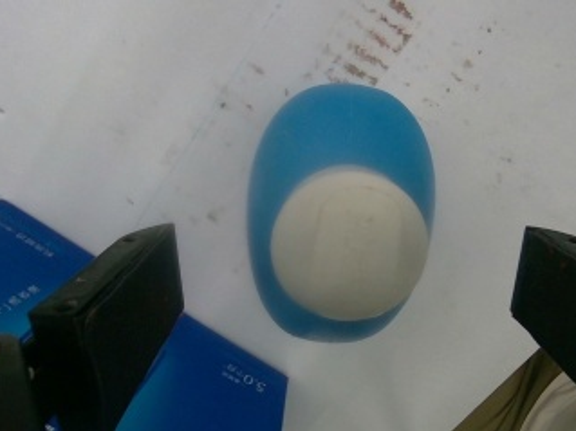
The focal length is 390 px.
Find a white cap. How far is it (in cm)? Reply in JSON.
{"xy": [349, 244], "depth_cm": 7.3}
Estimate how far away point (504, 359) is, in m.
0.306
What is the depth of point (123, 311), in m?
0.073
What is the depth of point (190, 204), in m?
0.276
